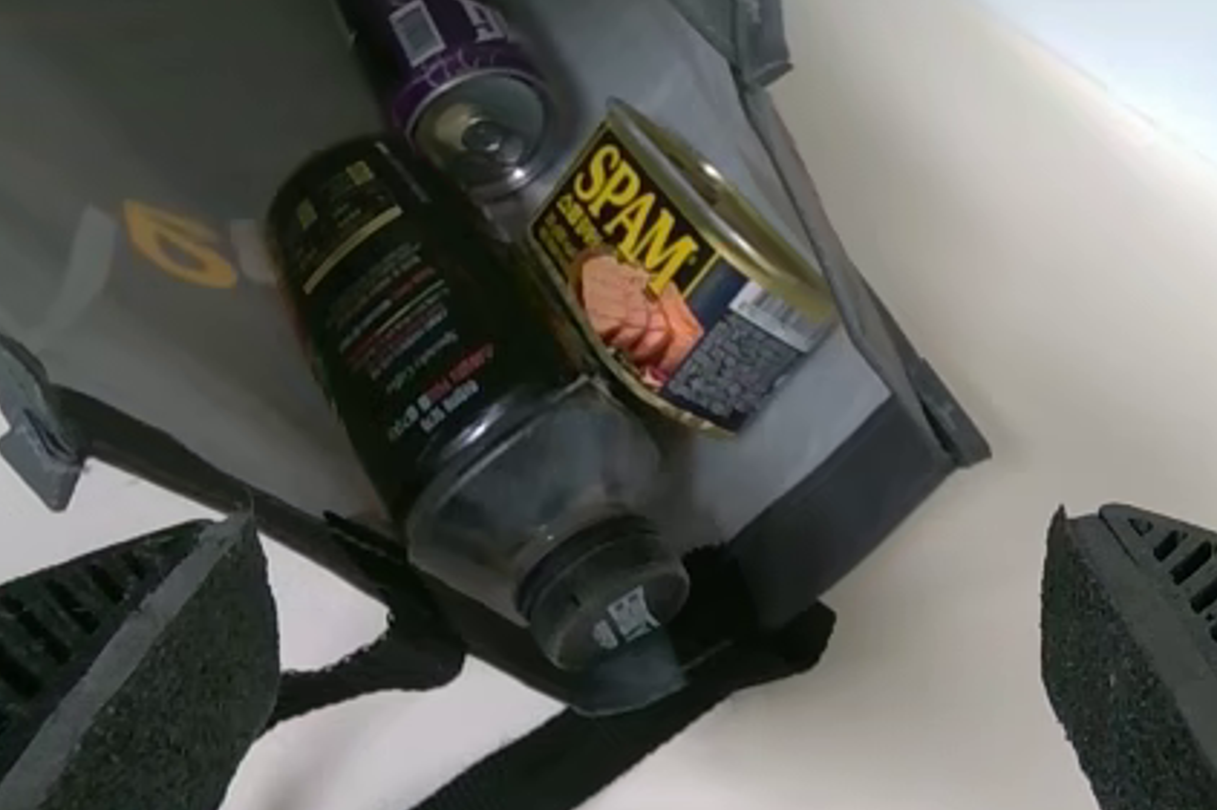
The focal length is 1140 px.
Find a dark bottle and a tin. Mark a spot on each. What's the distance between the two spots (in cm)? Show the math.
Dark bottle: pixel (503, 459), depth ~ 27.1 cm
Tin: pixel (690, 292), depth ~ 29.1 cm
Offset across the image ~ 6.1 cm
Depth offset = 29.1 - 27.1 = 2.0 cm
Distance = sqrt(offset across the image**2 + depth offset**2) = sqrt(6.1**2 + 2.0**2) = 6.4 cm
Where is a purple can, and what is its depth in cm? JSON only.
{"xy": [459, 85], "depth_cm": 36.1}
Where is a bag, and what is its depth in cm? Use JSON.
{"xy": [82, 56], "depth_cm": 40.4}
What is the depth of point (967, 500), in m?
0.343
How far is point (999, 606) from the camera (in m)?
0.326
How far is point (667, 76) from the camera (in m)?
0.418
